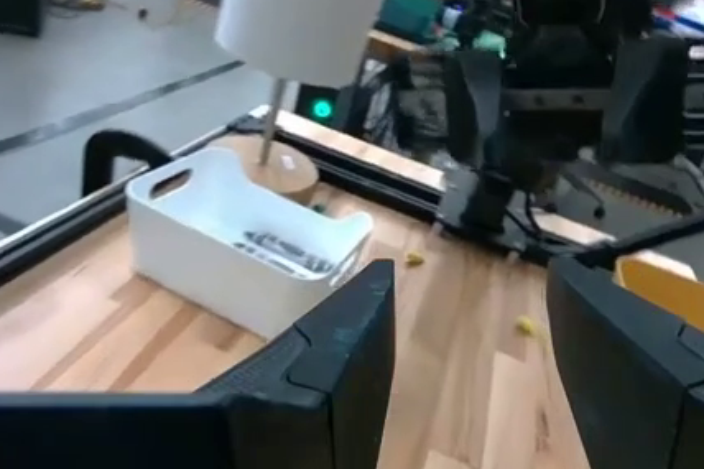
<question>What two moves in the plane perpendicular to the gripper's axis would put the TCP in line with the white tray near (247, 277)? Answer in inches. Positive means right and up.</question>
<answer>-6.2, -6.2</answer>
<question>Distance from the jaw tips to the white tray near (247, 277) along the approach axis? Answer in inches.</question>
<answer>11.4</answer>
